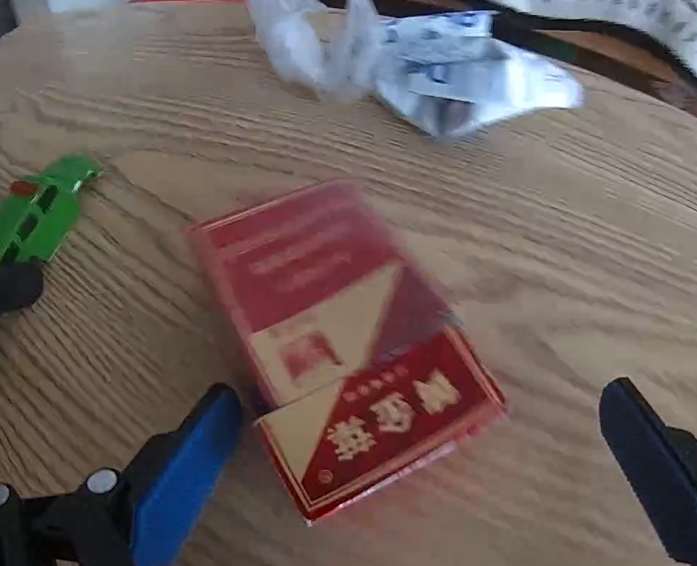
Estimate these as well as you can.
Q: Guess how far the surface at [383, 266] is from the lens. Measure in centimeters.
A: About 11.9cm from the camera.
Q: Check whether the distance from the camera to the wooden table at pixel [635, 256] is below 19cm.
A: yes
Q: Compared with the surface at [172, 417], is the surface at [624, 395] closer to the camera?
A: yes
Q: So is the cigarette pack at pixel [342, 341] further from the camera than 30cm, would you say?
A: no
